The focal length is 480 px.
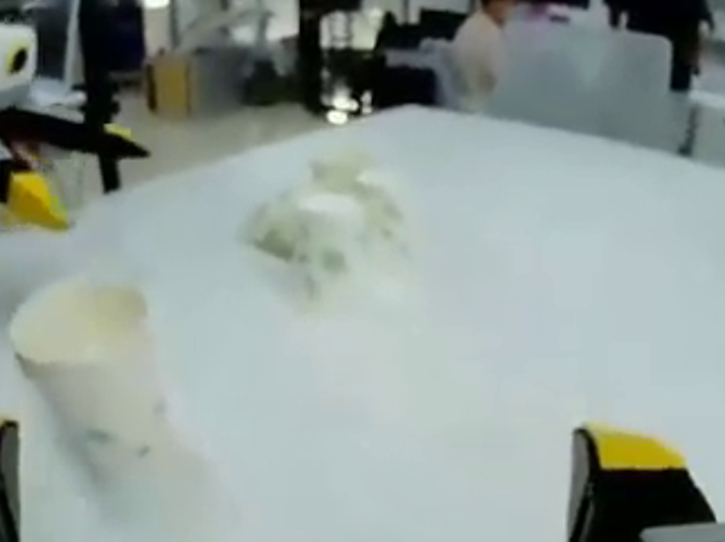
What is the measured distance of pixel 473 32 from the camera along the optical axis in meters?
2.110

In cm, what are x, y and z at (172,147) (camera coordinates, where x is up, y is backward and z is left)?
(112.8, -402.2, 173.1)

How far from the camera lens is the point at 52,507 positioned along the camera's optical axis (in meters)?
0.192

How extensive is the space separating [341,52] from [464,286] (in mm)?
4818

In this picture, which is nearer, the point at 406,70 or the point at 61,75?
the point at 61,75

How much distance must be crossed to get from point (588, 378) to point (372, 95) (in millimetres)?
4696

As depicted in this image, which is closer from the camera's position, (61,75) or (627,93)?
(61,75)

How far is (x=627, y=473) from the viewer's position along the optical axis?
8.4 centimetres

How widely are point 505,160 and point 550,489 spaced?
0.648 m

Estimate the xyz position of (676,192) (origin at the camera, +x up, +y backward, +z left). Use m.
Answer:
(0.111, -0.660, -0.526)

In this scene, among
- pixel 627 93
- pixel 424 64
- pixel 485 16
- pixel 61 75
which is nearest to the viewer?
pixel 61 75

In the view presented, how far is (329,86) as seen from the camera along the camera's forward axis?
15.800 feet

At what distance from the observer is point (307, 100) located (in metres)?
4.945

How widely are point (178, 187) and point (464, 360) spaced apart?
0.493 meters

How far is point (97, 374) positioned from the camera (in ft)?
0.572

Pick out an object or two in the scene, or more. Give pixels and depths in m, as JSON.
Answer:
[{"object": "single upright paper cup", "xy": [91, 367], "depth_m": 0.170}]

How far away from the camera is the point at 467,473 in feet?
0.786

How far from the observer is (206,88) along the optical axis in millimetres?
4706
